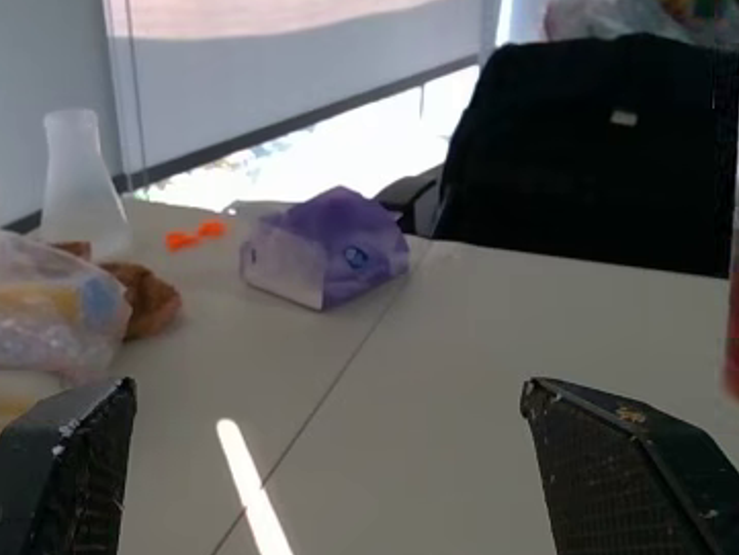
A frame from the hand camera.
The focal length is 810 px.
How much distance separates the camera from the spot at pixel (177, 537)?
0.410 meters
In this image, which is closer: the spot at pixel (66, 383) or the spot at pixel (676, 529)?
the spot at pixel (676, 529)
how far is the spot at pixel (66, 383) from the spot at pixel (371, 238) in real life
0.313 meters
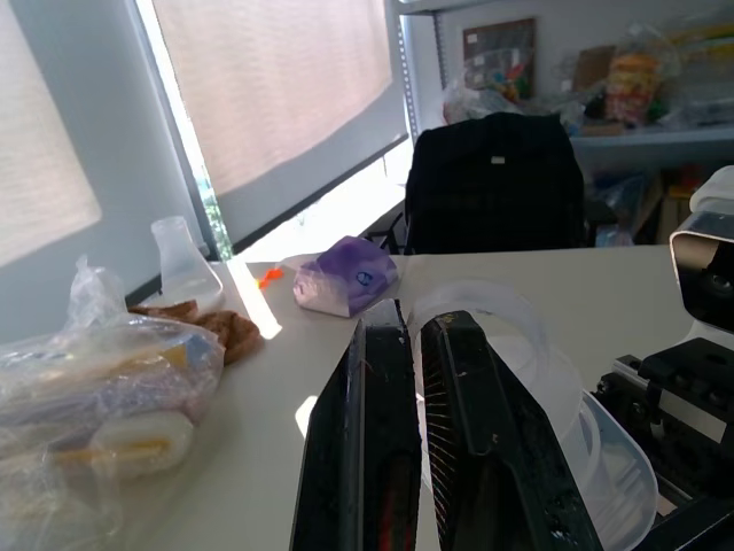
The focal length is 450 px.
How much distance separates the camera from the spot at pixel (46, 459)?
0.334 meters
In this image, which is closer: the spot at pixel (396, 323) or the spot at pixel (99, 295)?
the spot at pixel (396, 323)
how far is the spot at pixel (655, 102) from the spot at pixel (396, 323) in real life
1.686 meters
